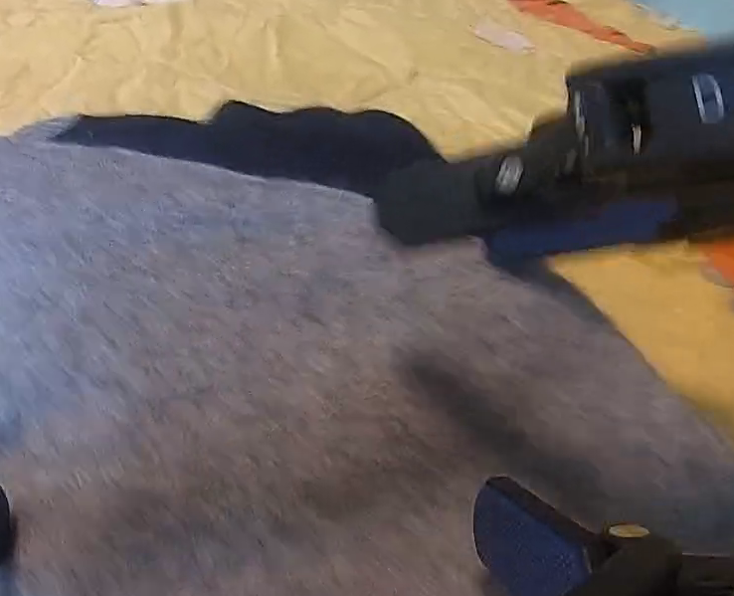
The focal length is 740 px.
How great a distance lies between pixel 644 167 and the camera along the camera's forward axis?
10.6 centimetres

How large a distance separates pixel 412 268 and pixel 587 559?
5.25 inches

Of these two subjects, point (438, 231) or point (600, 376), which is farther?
point (600, 376)

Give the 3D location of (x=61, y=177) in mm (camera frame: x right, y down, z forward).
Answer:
(-100, -40, 228)

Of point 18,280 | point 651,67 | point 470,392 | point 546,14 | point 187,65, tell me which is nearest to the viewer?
point 651,67

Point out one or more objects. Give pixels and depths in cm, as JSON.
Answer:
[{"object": "grey garment", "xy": [213, 363], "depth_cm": 17.7}]

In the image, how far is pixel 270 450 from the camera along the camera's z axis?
167mm

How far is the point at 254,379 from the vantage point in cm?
17.8

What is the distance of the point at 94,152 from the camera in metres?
0.256

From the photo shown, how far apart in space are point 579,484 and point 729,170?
0.113 m

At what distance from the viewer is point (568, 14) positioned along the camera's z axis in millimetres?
704

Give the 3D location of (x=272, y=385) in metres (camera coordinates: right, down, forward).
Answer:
(-0.023, 0.021, 0.179)

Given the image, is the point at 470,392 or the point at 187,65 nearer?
the point at 470,392

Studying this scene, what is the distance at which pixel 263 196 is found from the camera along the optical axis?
239 mm

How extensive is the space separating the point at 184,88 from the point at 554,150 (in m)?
0.327

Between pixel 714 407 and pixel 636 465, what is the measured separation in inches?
3.38

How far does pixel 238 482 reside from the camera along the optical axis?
0.158 m

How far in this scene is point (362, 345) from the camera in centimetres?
20.0
